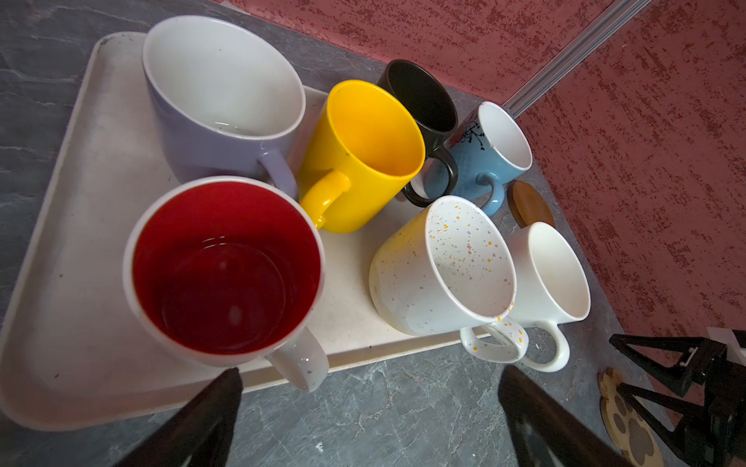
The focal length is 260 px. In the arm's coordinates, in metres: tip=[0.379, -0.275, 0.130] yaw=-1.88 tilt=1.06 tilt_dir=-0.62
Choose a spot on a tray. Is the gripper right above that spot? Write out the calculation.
Tray: at (86, 372)
Where the gripper would land: (314, 387)
Gap right in the picture: about -0.108 m
Gap up in the picture: about 0.007 m
Picture right, in the arm's axes = (cos(yaw), sin(yaw)) = (cos(-1.88), sin(-1.88)) = (-0.304, -0.953)
Picture up, in the arm's axes = (-sin(yaw), cos(yaw)) = (0.953, -0.304)
Move = gap right * picture right + gap up * picture up = -0.108 * (-0.304, -0.953) + 0.007 * (0.953, -0.304) = (0.040, 0.101) m
Goal = tip + move = (0.379, -0.275) + (0.040, 0.101) = (0.419, -0.174) m
Distance to move = sqrt(0.040^2 + 0.101^2) = 0.109 m
Lined up (within 0.02 m)? 0.109 >= 0.02, so no
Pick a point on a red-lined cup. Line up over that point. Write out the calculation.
Red-lined cup: at (223, 269)
Where the gripper would land: (314, 387)
Gap right in the picture: about -0.057 m
Gap up in the picture: about 0.069 m
Picture right, in the arm's axes = (cos(yaw), sin(yaw)) = (cos(-1.88), sin(-1.88)) = (-0.304, -0.953)
Picture up, in the arm's axes = (-sin(yaw), cos(yaw)) = (0.953, -0.304)
Move = gap right * picture right + gap up * picture up = -0.057 * (-0.304, -0.953) + 0.069 * (0.953, -0.304) = (0.083, 0.033) m
Goal = tip + move = (0.379, -0.275) + (0.083, 0.033) = (0.462, -0.242) m
Distance to move = sqrt(0.083^2 + 0.033^2) = 0.089 m
Lined up before moving (within 0.02 m)? 0.089 >= 0.02, so no
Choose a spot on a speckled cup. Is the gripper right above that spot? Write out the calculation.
Speckled cup: at (441, 281)
Where the gripper would land: (314, 387)
Gap right in the picture: about 0.063 m
Gap up in the picture: about 0.054 m
Picture right, in the arm's axes = (cos(yaw), sin(yaw)) = (cos(-1.88), sin(-1.88)) = (-0.304, -0.953)
Picture up, in the arm's axes = (-sin(yaw), cos(yaw)) = (0.953, -0.304)
Move = gap right * picture right + gap up * picture up = 0.063 * (-0.304, -0.953) + 0.054 * (0.953, -0.304) = (0.032, -0.076) m
Goal = tip + move = (0.379, -0.275) + (0.032, -0.076) = (0.411, -0.351) m
Distance to move = sqrt(0.032^2 + (-0.076)^2) = 0.082 m
Lined up (within 0.02 m)? 0.082 >= 0.02, so no
